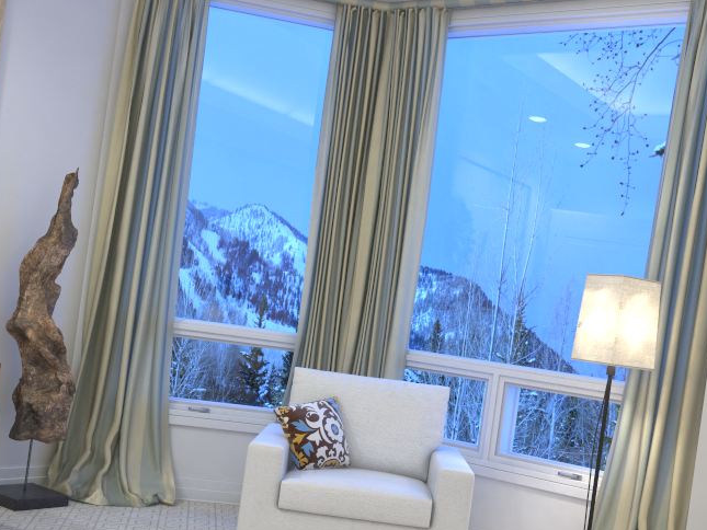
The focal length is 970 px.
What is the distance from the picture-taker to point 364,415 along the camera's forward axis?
12.3 feet

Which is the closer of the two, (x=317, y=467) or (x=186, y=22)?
(x=317, y=467)

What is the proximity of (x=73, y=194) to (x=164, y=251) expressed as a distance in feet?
1.50

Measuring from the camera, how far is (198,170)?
4557mm

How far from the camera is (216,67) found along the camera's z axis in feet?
15.0

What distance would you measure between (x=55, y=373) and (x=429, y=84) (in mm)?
2044

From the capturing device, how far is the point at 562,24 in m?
4.15

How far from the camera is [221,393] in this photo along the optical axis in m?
4.48

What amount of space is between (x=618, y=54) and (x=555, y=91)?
0.99ft

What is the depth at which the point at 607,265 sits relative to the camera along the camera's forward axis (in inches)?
155

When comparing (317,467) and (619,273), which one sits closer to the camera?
(317,467)

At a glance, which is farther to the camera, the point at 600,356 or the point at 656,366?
the point at 656,366

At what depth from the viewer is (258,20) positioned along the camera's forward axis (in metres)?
4.63

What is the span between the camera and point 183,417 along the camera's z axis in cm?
442

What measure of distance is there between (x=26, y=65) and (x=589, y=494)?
2870mm

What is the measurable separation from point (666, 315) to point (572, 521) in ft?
2.98

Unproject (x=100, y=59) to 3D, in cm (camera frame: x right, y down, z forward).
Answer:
(-111, -90, 437)

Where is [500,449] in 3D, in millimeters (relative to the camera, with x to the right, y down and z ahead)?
(622, 781, 4055)

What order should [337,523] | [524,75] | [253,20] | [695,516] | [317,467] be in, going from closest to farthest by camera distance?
[695,516]
[337,523]
[317,467]
[524,75]
[253,20]

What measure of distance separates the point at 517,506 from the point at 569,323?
2.59 feet

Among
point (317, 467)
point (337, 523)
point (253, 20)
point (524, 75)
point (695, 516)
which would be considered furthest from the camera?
point (253, 20)

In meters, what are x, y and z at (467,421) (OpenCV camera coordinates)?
(0.49, 0.68, 4.16)

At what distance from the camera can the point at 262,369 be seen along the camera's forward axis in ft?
14.8
